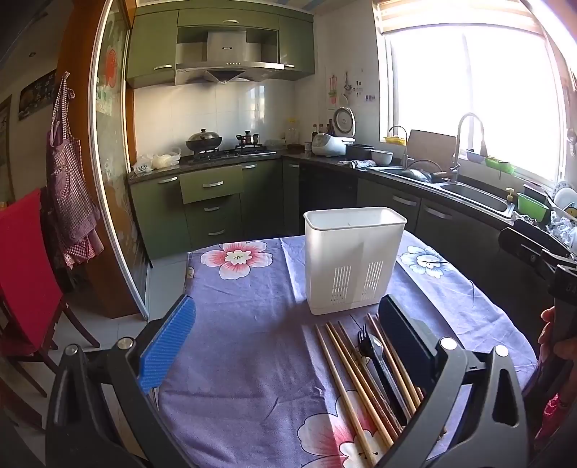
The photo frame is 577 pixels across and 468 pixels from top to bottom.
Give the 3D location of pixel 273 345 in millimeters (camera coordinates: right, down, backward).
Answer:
(-19, 157, -291)

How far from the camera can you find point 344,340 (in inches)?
11.55

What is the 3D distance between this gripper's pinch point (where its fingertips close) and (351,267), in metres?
0.194

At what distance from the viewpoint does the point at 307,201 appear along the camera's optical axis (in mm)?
1642

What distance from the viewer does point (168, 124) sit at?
170.9cm

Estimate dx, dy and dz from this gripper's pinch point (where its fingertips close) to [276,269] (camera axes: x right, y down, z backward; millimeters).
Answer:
(-21, 36, -329)

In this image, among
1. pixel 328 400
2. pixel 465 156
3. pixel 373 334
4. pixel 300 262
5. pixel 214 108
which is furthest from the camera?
pixel 214 108

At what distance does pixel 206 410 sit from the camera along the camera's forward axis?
190 millimetres

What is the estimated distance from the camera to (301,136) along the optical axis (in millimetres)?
2299

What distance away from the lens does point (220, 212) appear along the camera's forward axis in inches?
69.54

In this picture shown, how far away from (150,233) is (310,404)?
176.1 cm

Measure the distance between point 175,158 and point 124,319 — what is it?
1.344 m

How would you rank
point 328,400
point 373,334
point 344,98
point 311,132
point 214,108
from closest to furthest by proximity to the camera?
point 328,400, point 373,334, point 344,98, point 214,108, point 311,132

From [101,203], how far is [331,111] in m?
1.998

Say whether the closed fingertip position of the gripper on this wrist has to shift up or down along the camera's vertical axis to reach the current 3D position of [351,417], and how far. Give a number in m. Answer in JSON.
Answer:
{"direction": "down", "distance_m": 0.173}

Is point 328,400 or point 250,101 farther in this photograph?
point 250,101

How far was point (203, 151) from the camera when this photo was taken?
1.775 meters

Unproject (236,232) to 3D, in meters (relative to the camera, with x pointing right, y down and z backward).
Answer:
(-0.442, -0.028, -1.930)

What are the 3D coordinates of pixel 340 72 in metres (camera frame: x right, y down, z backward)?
(0.494, -1.511, -1.598)

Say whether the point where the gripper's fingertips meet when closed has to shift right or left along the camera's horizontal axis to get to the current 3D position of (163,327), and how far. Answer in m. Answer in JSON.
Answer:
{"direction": "left", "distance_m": 0.051}

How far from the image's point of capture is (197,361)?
0.843 ft

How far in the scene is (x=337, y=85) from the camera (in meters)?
1.692

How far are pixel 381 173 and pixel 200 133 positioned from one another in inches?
57.11

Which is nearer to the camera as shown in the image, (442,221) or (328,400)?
(328,400)

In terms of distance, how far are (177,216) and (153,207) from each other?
0.709ft

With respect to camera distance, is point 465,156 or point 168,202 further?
point 168,202

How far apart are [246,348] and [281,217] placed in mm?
1823
